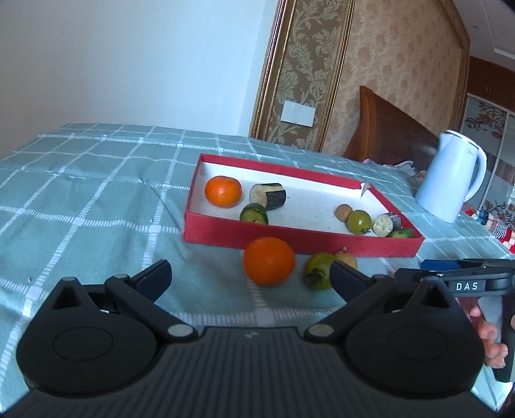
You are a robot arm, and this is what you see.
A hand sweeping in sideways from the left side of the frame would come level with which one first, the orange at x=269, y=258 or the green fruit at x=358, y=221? the orange
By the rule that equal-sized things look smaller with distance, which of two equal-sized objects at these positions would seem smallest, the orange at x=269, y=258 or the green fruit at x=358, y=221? the green fruit
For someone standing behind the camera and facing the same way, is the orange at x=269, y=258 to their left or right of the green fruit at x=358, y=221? left
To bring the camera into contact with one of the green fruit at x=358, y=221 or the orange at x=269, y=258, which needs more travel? the green fruit
